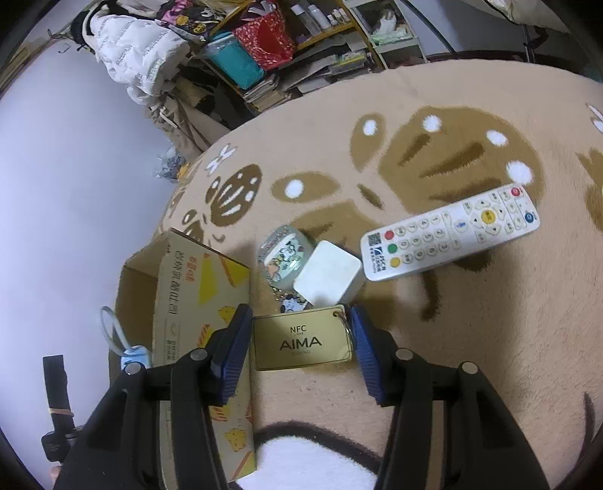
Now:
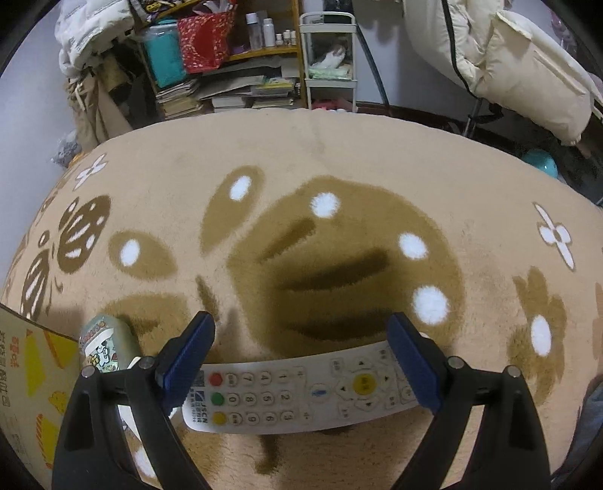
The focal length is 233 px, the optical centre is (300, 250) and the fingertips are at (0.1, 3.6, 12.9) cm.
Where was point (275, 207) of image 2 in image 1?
[399, 132]
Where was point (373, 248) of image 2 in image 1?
[471, 142]
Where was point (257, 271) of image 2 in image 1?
[400, 171]
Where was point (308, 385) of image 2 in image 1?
[453, 221]
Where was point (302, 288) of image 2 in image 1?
[433, 173]
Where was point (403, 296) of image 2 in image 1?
[500, 168]
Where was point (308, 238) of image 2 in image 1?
[428, 144]
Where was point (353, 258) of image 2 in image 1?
[461, 150]
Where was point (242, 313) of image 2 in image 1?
[397, 197]
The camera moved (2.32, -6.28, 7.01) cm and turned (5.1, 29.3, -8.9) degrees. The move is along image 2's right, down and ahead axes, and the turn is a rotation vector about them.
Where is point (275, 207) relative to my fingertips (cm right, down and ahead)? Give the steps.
In image 1: (399, 132)
Lens distortion: too large to triangulate
Depth by eye ≈ 17.8 cm
Right of the camera = (x - centre x) * depth / focal length = (275 - 300) * 17.8 / 233 = -1.9 cm
Down from the camera = (y - centre y) * depth / focal length = (207 - 250) * 17.8 / 233 = -3.3 cm
Offset = (right, down, depth) - fingertips = (-1.9, -3.3, 17.8) - (0.1, 3.6, 12.9) = (-2.0, -6.9, 4.9) cm
Would the fingertips close on that exact spot? no
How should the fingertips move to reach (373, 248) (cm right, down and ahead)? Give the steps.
In image 1: (471, 142)
Lens distortion: too large to triangulate
Depth by eye ≈ 15.3 cm
Right of the camera ≈ 5.0 cm
Down from the camera ≈ -0.2 cm
Offset = (right, down, depth) - fingertips = (5.0, -0.2, 15.3) - (0.1, 3.6, 12.9) = (4.9, -3.8, 2.4) cm
Would the fingertips close on that exact spot? no
